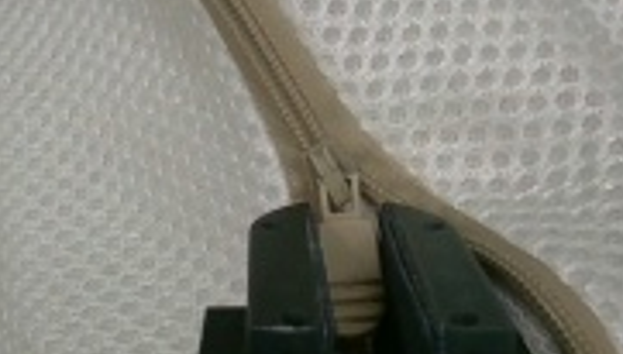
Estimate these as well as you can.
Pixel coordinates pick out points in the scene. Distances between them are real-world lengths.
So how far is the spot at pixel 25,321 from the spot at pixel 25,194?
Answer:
2.4 cm.
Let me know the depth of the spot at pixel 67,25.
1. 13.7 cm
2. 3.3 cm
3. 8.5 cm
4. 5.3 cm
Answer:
1.
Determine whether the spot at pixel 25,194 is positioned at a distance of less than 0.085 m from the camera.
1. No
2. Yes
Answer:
1.
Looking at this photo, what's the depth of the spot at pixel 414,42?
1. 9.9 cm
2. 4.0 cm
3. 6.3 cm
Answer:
1.
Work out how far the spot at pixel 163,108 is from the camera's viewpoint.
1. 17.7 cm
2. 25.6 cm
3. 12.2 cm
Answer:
3.
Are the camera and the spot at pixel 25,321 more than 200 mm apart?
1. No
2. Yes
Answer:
1.
